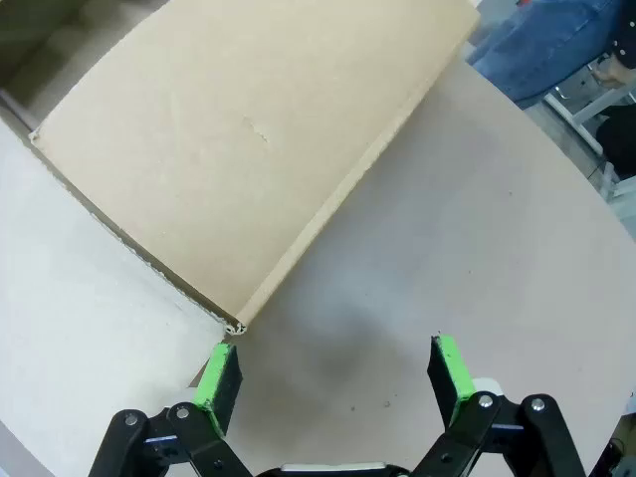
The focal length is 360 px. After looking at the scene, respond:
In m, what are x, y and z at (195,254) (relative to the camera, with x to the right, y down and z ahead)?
(-0.047, 0.006, 0.134)

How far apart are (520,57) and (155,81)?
837mm

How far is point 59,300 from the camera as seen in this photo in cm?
13.8

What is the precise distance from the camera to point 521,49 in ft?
2.138

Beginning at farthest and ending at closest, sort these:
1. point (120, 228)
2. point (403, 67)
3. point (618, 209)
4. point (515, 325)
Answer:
1. point (618, 209)
2. point (515, 325)
3. point (403, 67)
4. point (120, 228)

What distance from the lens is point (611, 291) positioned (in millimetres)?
290

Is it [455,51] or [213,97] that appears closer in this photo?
[213,97]

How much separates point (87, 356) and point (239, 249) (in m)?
0.090

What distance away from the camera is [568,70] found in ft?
1.976

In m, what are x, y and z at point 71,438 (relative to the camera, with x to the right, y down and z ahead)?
(-0.124, 0.099, 0.129)

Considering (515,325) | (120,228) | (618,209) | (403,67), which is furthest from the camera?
(618,209)

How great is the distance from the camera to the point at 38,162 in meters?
0.145

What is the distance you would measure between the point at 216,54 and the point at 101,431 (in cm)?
18.1

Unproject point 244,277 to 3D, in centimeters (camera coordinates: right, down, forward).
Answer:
(-2.9, 1.5, 14.0)

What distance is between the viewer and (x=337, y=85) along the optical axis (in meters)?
0.152

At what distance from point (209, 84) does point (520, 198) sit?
0.903 ft

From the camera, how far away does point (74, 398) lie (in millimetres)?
132

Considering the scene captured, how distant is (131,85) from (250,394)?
0.676 ft

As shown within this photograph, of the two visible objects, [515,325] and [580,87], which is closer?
[515,325]

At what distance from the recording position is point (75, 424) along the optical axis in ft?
0.428

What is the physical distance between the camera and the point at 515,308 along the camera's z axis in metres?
0.270

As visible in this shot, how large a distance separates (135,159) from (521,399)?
0.330 m

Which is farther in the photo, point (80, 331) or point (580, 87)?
point (580, 87)
